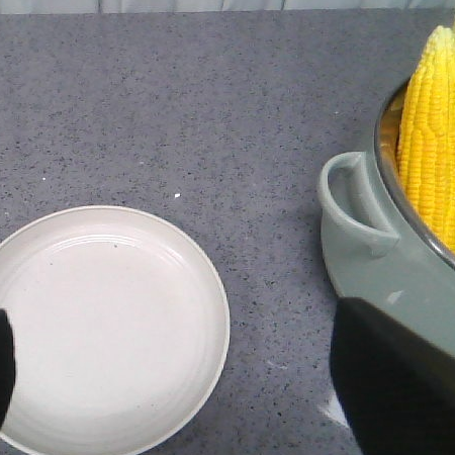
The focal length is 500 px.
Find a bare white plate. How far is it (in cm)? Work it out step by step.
Position in the image: (114, 302)
Edges: (51, 214), (148, 448)
Size in pixels = sqrt((148 - 51)^2 + (448 - 214)^2) = 253 px
Real size: about 19.4 cm
Depth = focal length * real size / size in pixels = 500 * 19.4 / 253 = 38.3 cm
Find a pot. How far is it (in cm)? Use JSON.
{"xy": [386, 260], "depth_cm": 31.9}
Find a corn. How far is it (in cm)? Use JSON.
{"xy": [436, 137], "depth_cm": 33.0}
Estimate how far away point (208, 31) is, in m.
0.63
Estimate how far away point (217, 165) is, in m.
0.49
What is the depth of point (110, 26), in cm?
62.5
